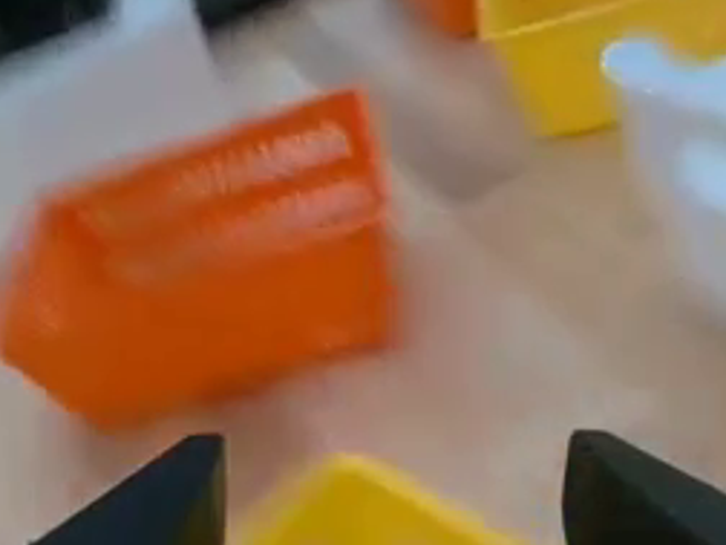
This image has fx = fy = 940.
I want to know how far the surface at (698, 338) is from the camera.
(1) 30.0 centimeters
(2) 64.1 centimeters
(1)
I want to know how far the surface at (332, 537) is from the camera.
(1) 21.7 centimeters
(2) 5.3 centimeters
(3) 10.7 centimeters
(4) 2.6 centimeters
(1)
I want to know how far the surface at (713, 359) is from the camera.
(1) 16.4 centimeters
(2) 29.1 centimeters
(2)
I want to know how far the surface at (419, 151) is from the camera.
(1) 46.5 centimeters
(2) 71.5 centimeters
(1)
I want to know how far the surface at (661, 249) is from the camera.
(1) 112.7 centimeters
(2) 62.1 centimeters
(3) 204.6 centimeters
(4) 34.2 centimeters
(4)
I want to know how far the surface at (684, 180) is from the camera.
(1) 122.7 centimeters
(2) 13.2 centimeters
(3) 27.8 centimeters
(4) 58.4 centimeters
(3)
